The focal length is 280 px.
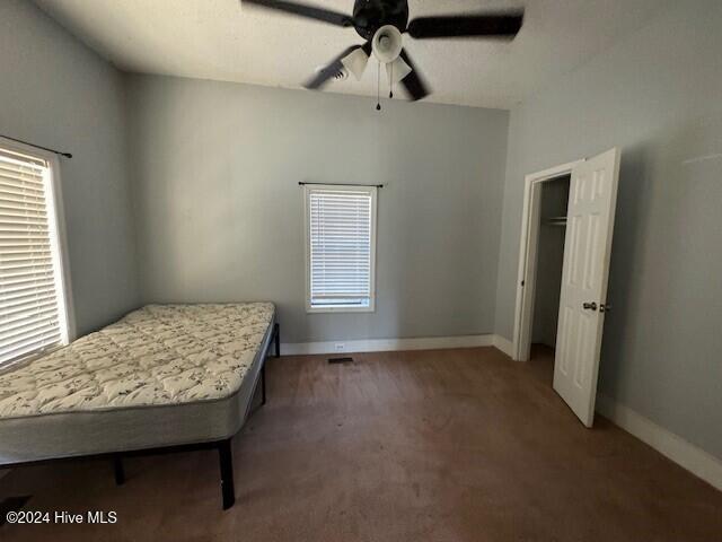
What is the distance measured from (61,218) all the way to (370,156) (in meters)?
2.58

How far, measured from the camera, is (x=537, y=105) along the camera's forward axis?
275 centimetres

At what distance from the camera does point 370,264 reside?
3.12 meters

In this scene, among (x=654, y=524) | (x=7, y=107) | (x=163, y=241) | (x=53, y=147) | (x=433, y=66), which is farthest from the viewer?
(x=163, y=241)

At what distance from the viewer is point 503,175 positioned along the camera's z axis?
3.23 metres

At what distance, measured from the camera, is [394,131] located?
299cm

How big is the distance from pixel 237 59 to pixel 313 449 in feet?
10.0

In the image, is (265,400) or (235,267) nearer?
(265,400)

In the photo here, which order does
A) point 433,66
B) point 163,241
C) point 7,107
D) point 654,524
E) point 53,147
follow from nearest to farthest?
point 654,524 < point 7,107 < point 53,147 < point 433,66 < point 163,241

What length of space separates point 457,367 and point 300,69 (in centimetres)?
323

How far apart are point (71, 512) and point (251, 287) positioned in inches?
75.3

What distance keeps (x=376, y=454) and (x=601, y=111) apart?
2985 mm

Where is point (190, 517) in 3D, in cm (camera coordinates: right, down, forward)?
(-83, 120, 134)

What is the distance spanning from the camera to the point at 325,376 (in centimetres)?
266

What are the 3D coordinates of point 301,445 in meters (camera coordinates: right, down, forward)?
(-0.39, 1.14, 1.80)

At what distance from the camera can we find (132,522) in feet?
4.31

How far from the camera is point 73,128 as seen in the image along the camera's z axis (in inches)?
79.7

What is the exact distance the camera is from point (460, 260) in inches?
129

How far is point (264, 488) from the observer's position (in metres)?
1.49

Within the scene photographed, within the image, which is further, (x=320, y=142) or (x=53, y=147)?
(x=320, y=142)

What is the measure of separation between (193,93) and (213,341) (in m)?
2.39

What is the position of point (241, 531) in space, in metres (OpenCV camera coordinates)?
(-0.55, 1.20, 1.27)

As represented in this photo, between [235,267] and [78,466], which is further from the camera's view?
[235,267]
